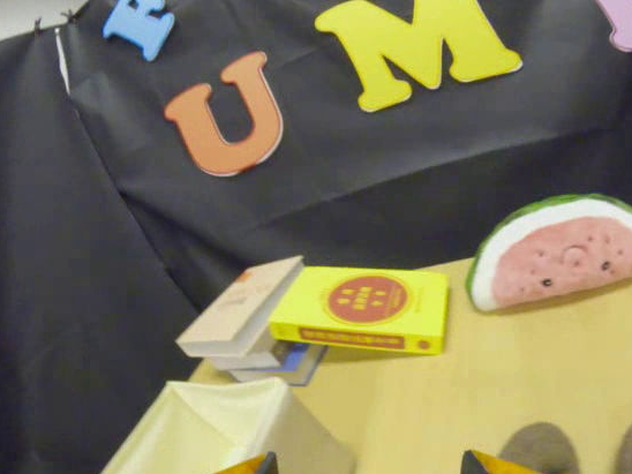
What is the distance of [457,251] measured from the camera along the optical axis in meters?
0.810

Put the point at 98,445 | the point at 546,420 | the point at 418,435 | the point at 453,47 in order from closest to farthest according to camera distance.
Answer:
the point at 546,420, the point at 418,435, the point at 453,47, the point at 98,445

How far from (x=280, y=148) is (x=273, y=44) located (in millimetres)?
315

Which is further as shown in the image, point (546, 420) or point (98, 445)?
point (98, 445)

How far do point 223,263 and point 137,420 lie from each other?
1.960 feet

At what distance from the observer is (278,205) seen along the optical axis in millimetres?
940

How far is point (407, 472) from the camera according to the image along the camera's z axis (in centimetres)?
30.6

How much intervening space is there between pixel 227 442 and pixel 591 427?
0.448 metres

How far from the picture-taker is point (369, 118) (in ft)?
2.560

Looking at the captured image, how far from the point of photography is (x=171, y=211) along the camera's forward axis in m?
1.047

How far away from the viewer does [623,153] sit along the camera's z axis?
57.6 cm

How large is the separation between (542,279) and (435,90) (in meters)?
0.505

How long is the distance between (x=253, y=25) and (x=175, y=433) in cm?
98.8

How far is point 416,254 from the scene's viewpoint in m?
0.850

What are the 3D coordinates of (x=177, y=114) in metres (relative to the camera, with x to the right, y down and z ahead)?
(-0.410, -0.414, 0.969)

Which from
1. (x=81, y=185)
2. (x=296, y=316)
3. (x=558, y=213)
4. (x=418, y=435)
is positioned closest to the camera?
(x=418, y=435)

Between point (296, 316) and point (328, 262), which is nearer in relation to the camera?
point (296, 316)

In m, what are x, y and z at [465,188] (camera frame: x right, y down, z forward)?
(0.315, -0.128, 0.753)

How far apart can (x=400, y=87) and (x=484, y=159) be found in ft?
0.835

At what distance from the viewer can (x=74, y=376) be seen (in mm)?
807

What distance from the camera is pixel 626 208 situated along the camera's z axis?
0.398m

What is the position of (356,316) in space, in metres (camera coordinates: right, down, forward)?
(0.059, 0.135, 0.537)

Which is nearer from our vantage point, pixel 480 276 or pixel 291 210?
pixel 480 276
